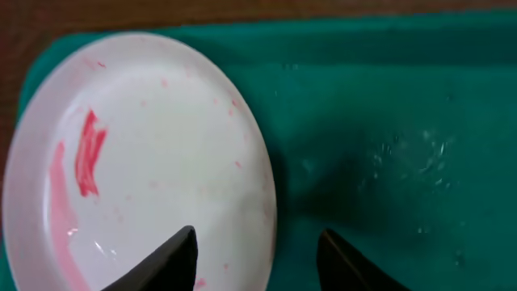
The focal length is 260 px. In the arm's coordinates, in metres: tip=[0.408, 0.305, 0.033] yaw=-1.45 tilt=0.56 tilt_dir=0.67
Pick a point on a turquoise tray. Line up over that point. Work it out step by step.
Turquoise tray: at (380, 95)
Spot straight below the gripper: (280, 216)
Error right in the image ≈ 0.046 m
Error up in the image ≈ 0.059 m
Image right, in the arm's axes = (cos(yaw), sin(yaw)) = (cos(-1.45), sin(-1.45)) = (0.121, -0.993)
Image up, in the arm's axes = (-sin(yaw), cos(yaw)) = (0.993, 0.121)
Move = error right * image right + error up * image up = 0.046 * (0.121, -0.993) + 0.059 * (0.993, 0.121) = (0.064, -0.039) m
New position = tip + move = (0.408, 0.305) + (0.064, -0.039) = (0.472, 0.266) m
Length of the move = sqrt(0.064^2 + (-0.039)^2) = 0.075 m
Lined up before the move (within 0.02 m)? 0.075 >= 0.02, so no
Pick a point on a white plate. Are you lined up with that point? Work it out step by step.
White plate: at (139, 162)
Spot straight below the gripper: (280, 216)
Error right in the image ≈ -0.086 m
Error up in the image ≈ 0.027 m
Image right, in the arm's axes = (cos(yaw), sin(yaw)) = (cos(-1.45), sin(-1.45)) = (0.121, -0.993)
Image up, in the arm's axes = (-sin(yaw), cos(yaw)) = (0.993, 0.121)
Move = error right * image right + error up * image up = -0.086 * (0.121, -0.993) + 0.027 * (0.993, 0.121) = (0.016, 0.089) m
New position = tip + move = (0.408, 0.305) + (0.016, 0.089) = (0.424, 0.394) m
Length of the move = sqrt(0.016^2 + 0.089^2) = 0.090 m
Lined up (within 0.02 m)? 0.090 >= 0.02, so no
